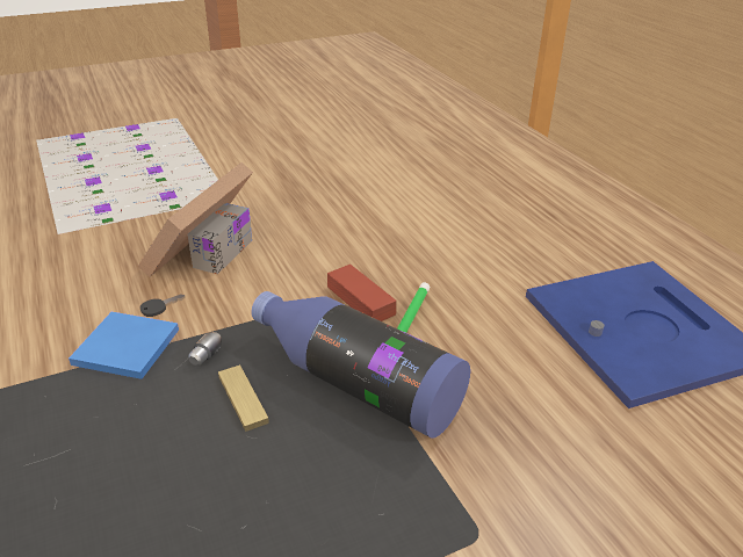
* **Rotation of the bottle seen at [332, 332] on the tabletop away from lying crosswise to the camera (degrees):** 36
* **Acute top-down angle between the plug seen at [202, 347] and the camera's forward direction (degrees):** 23
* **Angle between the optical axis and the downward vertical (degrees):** 55
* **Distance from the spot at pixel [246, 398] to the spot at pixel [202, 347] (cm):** 7.4
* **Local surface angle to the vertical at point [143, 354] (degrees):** 89
